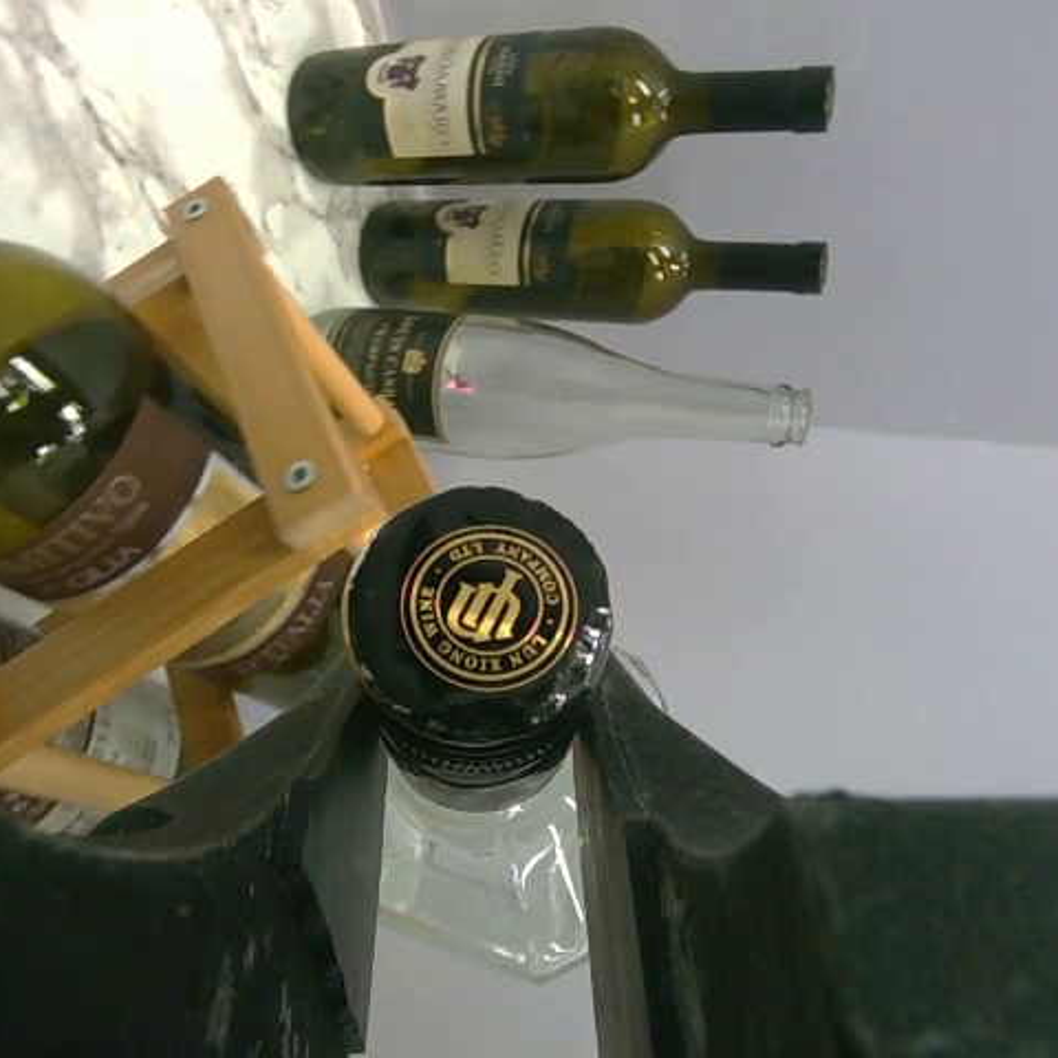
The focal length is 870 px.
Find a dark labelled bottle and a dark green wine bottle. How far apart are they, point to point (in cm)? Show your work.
Dark labelled bottle: at (499, 386), depth ≈ 47.9 cm
Dark green wine bottle: at (571, 104), depth ≈ 42.8 cm
Difference across the image ≈ 13.8 cm
Depth difference = 47.9 - 42.8 = 5.1 cm
Distance = sqrt(difference across the image^2 + depth difference^2) = sqrt(13.8^2 + 5.1^2) = 14.7 cm
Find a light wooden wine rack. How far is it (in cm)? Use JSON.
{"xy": [336, 461], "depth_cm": 18.9}
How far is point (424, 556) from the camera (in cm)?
10.8
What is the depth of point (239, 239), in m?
0.233
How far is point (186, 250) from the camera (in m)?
0.237
